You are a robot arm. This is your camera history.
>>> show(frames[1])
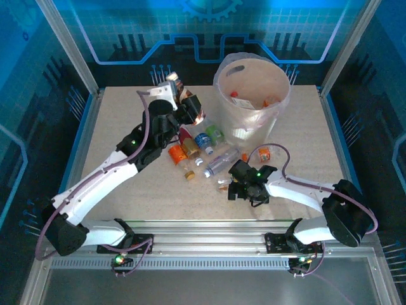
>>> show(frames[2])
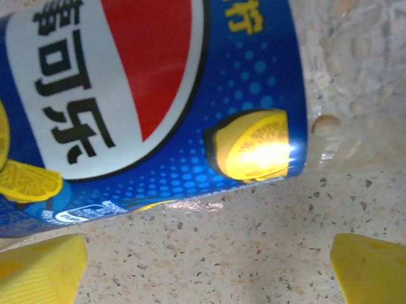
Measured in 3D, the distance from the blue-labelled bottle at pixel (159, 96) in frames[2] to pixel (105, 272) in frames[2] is 119 mm.
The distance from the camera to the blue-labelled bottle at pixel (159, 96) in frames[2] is 41 mm.
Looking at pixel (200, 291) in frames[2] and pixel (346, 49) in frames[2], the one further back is pixel (200, 291) in frames[2].
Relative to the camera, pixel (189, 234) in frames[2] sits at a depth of 115 mm.
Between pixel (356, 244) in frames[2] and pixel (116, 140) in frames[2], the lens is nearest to pixel (116, 140) in frames[2].
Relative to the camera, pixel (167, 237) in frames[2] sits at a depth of 117 mm.
